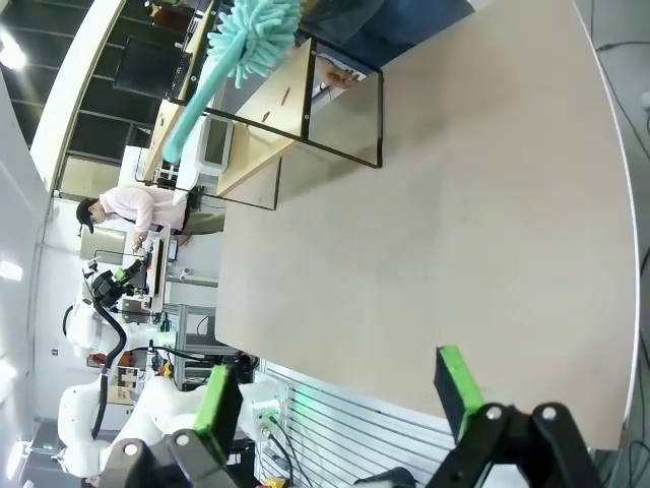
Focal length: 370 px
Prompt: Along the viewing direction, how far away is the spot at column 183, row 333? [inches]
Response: Roughly 130.1in.

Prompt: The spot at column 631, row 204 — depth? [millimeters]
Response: Roughly 293mm.

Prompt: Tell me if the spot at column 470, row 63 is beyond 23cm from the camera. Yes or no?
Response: Yes.

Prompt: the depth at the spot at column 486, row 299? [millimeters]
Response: Roughly 468mm.

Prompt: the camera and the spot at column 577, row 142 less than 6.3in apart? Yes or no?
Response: No.

